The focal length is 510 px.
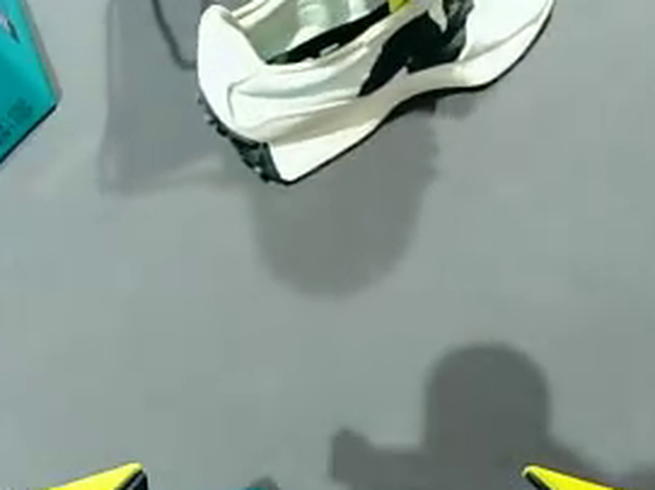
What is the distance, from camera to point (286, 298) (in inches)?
12.72

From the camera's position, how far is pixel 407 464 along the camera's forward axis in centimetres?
27.2

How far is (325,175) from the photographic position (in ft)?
1.14

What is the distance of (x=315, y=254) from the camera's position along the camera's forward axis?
32.9 centimetres

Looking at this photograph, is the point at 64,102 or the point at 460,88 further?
the point at 64,102

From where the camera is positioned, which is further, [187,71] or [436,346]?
[187,71]

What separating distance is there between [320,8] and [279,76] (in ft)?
0.28

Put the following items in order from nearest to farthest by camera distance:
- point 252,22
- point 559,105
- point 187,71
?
point 252,22 < point 559,105 < point 187,71

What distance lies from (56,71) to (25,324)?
10.65 inches

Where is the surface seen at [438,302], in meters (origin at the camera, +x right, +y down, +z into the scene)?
(0.067, 0.034, 0.301)

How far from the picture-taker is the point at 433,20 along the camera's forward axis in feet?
0.96

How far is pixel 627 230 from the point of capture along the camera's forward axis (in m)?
0.29

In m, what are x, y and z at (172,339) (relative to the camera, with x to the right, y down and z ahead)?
(-0.105, 0.062, 0.330)

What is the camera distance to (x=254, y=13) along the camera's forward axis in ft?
0.99

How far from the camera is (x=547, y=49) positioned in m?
0.35

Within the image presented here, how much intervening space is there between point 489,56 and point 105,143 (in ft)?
1.03

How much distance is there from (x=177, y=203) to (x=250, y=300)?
3.87 inches

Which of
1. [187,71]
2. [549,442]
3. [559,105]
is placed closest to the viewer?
[549,442]

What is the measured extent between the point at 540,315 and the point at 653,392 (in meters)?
0.09

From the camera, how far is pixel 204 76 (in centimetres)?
28.0

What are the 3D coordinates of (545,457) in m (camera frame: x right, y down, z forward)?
(0.124, 0.120, 0.256)

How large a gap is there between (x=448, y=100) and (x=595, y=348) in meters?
0.20

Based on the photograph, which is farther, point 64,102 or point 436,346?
point 64,102
